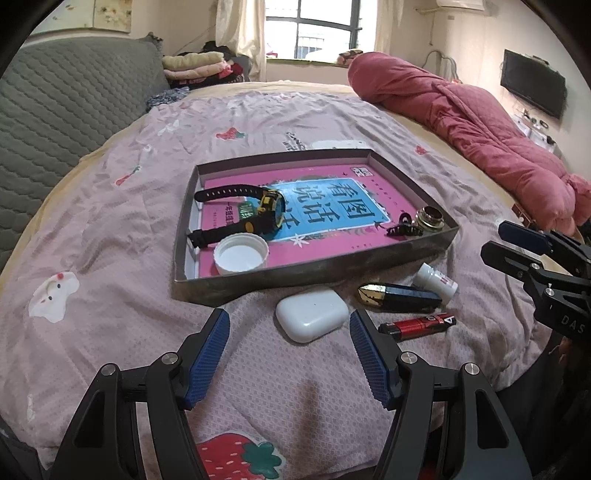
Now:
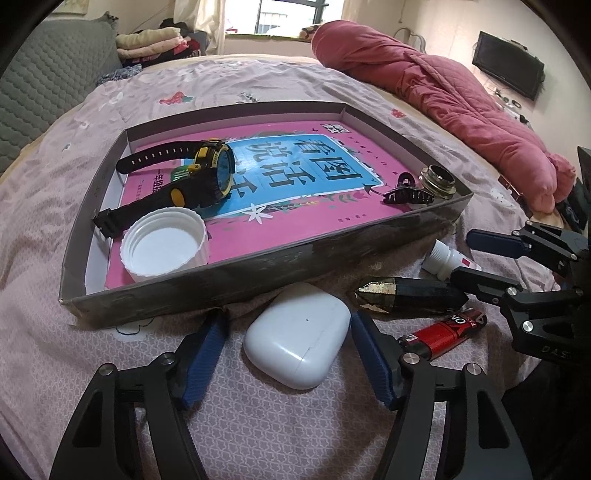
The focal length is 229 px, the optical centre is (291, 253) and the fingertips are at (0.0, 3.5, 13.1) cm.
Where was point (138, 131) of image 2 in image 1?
[206, 168]
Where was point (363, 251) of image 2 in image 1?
[367, 268]
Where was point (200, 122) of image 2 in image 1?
[255, 164]
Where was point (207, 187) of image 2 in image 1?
[268, 222]
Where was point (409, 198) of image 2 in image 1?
[405, 232]
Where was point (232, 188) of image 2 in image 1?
[283, 222]
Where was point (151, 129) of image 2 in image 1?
[216, 167]
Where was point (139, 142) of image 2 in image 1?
[207, 176]
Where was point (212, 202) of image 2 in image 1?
[271, 231]
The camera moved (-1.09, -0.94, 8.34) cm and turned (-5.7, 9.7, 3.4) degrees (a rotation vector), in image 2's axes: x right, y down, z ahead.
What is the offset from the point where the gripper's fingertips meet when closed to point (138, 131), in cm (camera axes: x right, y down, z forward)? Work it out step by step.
In image 1: (206, 168)
Lens distortion: too large to triangulate
Depth by eye ~ 19.2 cm
Right of the camera ~ -17.8 cm
Down from the camera ~ -14.1 cm
From the fingertips = (right, down, depth) - fingertips = (-17.8, -14.1, 19.2) - (0.0, 3.5, 13.1) = (-17.8, -17.6, 6.1) cm
Would closing now pinch that exact spot? no
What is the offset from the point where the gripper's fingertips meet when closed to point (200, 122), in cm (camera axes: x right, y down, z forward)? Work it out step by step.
In image 1: (255, 164)
Lens distortion: too large to triangulate
Depth by eye ~ 22.2 cm
Right of the camera ~ -10.8 cm
Down from the camera ~ -15.5 cm
From the fingertips = (right, down, depth) - fingertips = (-10.8, -15.5, 22.2) - (0.0, 3.5, 13.1) = (-10.8, -19.0, 9.1) cm
Would closing now pinch that exact spot? no
